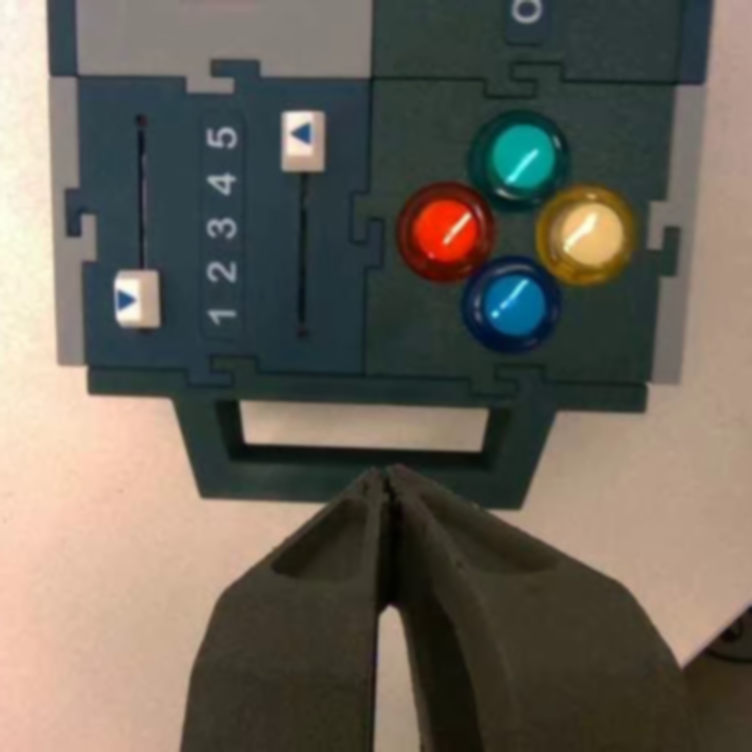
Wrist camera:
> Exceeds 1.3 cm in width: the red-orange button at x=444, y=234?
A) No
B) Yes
B
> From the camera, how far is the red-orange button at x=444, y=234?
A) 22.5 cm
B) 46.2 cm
A
